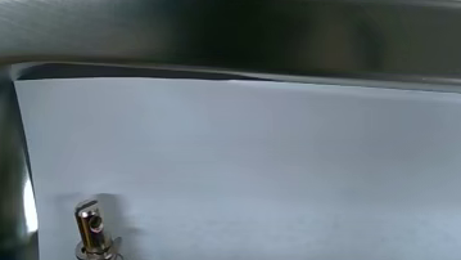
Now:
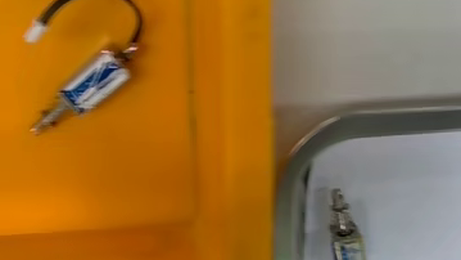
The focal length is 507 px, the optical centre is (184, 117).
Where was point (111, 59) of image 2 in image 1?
out of view
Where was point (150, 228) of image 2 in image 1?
out of view
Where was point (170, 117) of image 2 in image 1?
out of view
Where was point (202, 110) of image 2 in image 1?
out of view
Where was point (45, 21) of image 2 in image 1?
out of view
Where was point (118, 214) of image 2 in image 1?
out of view
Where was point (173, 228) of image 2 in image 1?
out of view
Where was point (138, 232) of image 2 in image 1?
out of view
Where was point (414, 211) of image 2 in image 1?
out of view
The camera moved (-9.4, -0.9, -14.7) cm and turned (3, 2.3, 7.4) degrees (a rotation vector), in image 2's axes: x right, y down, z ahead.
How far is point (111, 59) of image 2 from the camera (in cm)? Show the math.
Match in image 1: out of view, so can't triangulate
Depth ~ 20.9 cm
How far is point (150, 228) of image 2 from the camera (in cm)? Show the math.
Match in image 1: out of view, so can't triangulate
Depth ~ 25.0 cm
